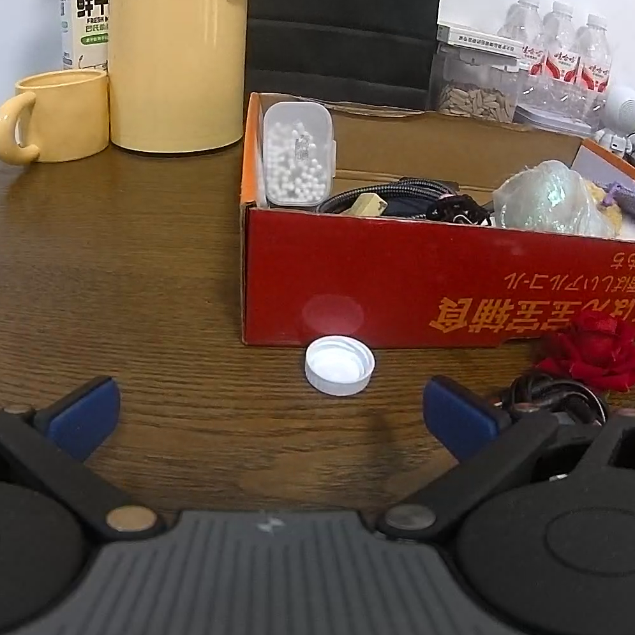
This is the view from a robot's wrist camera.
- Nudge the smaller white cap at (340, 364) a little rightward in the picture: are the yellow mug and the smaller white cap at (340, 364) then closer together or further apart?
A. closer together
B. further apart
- B
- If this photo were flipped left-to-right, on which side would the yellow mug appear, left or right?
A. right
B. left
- A
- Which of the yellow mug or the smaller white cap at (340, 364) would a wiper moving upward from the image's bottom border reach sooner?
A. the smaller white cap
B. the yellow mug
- A
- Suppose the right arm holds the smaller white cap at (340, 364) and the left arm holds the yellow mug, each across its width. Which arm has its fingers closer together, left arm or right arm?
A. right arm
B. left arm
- A
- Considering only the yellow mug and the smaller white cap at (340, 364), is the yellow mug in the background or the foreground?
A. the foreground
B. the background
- B
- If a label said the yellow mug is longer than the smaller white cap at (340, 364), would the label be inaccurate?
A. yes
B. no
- B
